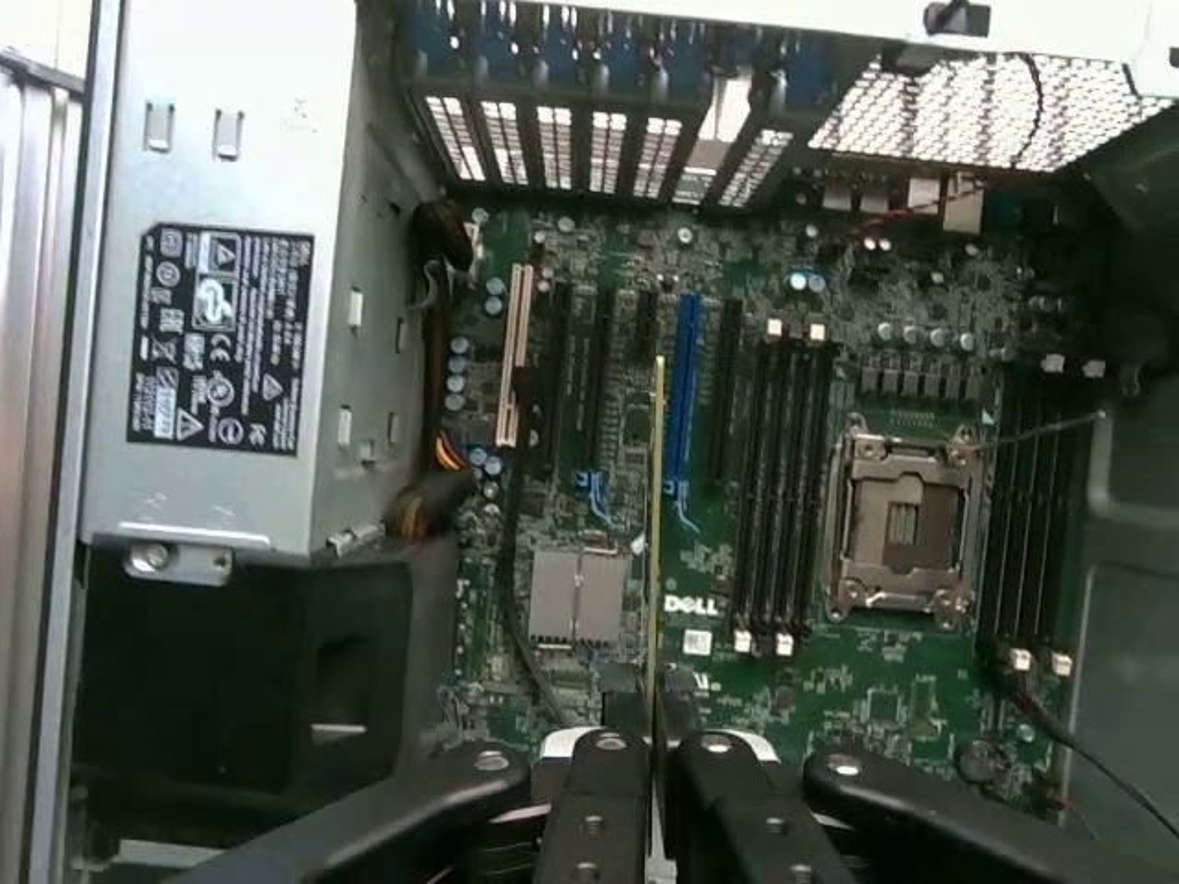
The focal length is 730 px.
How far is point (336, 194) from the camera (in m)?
0.210
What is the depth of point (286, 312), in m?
0.210
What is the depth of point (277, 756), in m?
0.210
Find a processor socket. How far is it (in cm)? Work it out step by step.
Pixel: (907, 496)
Edge pixels: (896, 610), (909, 439)
Apparent size = sqrt((909 - 896)**2 + (610 - 439)**2) = 171 px
Actual size ~ 8.4 cm
Distance = focal length * actual size / apparent size = 730 * 8.4 / 171 = 35.9 cm
